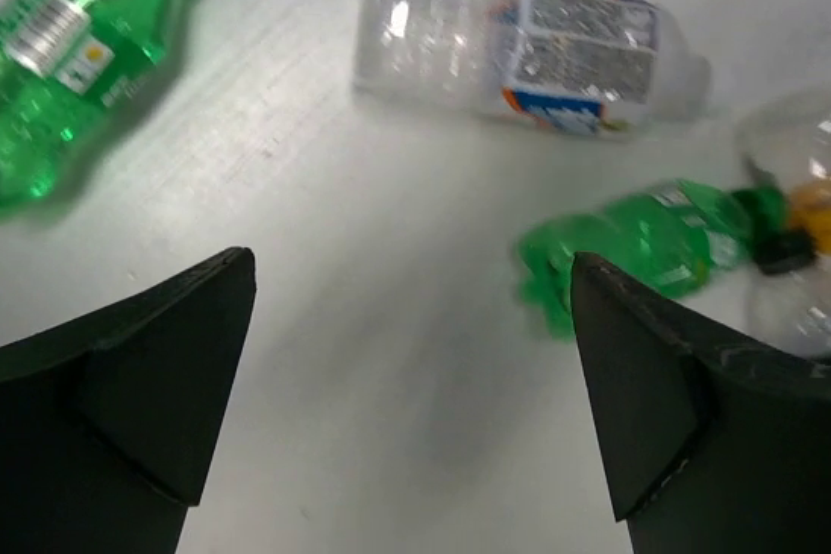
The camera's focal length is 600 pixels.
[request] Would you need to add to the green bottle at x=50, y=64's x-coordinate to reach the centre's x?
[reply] Yes.
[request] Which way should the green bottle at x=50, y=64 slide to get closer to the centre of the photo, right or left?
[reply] Right.
